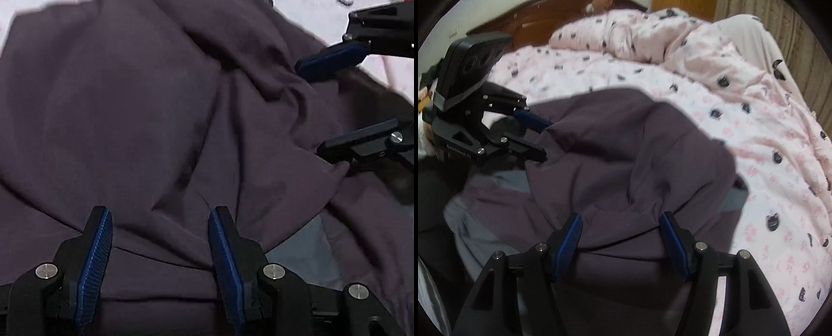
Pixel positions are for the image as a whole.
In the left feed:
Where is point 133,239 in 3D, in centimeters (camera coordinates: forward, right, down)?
(11.0, -2.8, 2.8)

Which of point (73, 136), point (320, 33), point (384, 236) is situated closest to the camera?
point (73, 136)

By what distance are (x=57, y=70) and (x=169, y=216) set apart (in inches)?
3.60

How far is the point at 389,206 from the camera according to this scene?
0.153 metres

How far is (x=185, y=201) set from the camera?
12.6 centimetres

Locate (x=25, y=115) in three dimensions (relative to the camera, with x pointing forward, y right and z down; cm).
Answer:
(11.5, -8.2, -2.3)

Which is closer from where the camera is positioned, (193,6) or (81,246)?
(81,246)

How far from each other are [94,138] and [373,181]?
0.159 m

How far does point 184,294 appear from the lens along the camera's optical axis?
0.099 m

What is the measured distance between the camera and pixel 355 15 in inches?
7.29

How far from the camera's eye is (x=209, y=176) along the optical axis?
0.138 meters

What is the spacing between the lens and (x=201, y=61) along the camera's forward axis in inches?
6.07

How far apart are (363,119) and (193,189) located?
0.143 metres

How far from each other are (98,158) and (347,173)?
134 millimetres

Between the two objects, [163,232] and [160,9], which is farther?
[160,9]

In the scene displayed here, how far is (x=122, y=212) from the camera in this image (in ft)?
0.365

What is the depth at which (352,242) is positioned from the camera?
0.459 feet
